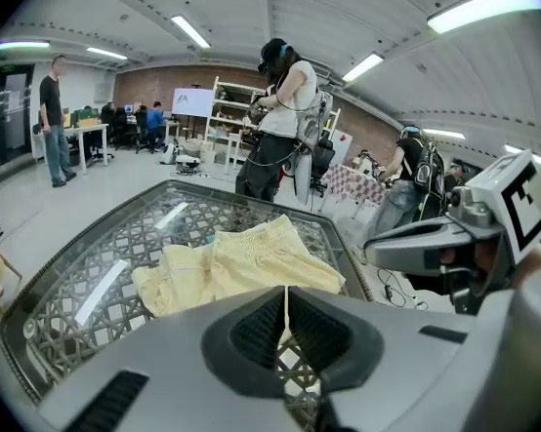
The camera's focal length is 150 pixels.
Q: What distance separates the spot at pixel column 383, row 137 from the camera? A rough figure will do.
A: ~3.39 metres
Q: the depth at the spot at pixel column 269, row 179? A rough figure will do.
A: ~1.15 metres
Q: What is the distance between the camera and the person at column 279, row 112? A rough figure will do.
A: ~0.82 metres
Q: How far is the pants at column 235, row 263 from me, looking through this camera? A rough figure will do.
A: ~0.21 metres
